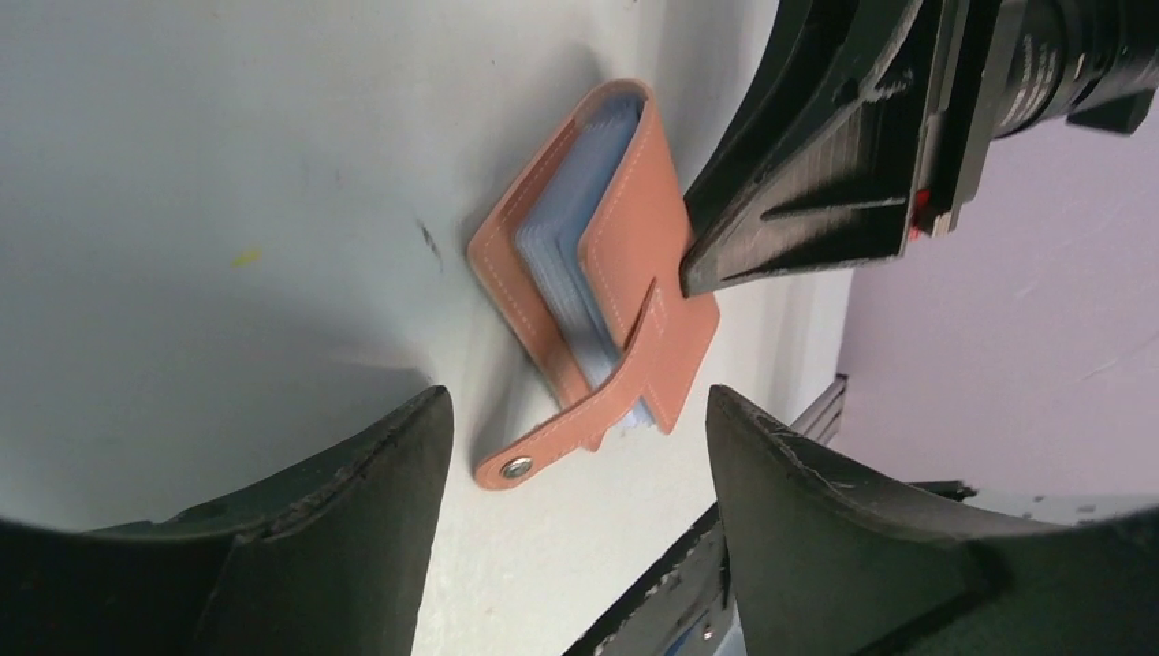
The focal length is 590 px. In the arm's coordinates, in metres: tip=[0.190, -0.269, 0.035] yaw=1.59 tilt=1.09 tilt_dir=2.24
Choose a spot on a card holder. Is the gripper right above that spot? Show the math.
Card holder: pixel (581, 242)
Going straight down, the gripper lands at: (484, 375)
Gap right in the picture ≈ 0.011 m
Gap up in the picture ≈ 0.038 m
Picture right, in the arm's axes = (cos(yaw), sin(yaw)) = (cos(1.59), sin(1.59)) = (-0.019, 1.000)
Picture up, in the arm's axes = (-sin(yaw), cos(yaw)) = (-1.000, -0.019)
Move = gap right × picture right + gap up × picture up = 0.011 × (-0.019, 1.000) + 0.038 × (-1.000, -0.019) = (-0.038, 0.010) m
Target = tip + move = (0.190, -0.269) + (-0.038, 0.010) = (0.152, -0.259) m
Length of the move = √((-0.038)² + 0.010²) = 0.039 m
Lined up (within 0.02 m)? 0.039 ≥ 0.02, so no
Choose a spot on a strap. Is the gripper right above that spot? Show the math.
Strap: pixel (577, 427)
Going straight down, the gripper lands at: (484, 375)
Gap right in the picture ≈ 0.016 m
Gap up in the picture ≈ -0.017 m
Picture right, in the arm's axes = (cos(yaw), sin(yaw)) = (cos(1.59), sin(1.59)) = (-0.019, 1.000)
Picture up, in the arm's axes = (-sin(yaw), cos(yaw)) = (-1.000, -0.019)
Move = gap right × picture right + gap up × picture up = 0.016 × (-0.019, 1.000) + (-0.017) × (-1.000, -0.019) = (0.017, 0.016) m
Target = tip + move = (0.190, -0.269) + (0.017, 0.016) = (0.207, -0.253) m
Length of the move = √(0.017² + 0.016²) = 0.023 m
Lined up (within 0.02 m)? 0.023 ≥ 0.02, so no
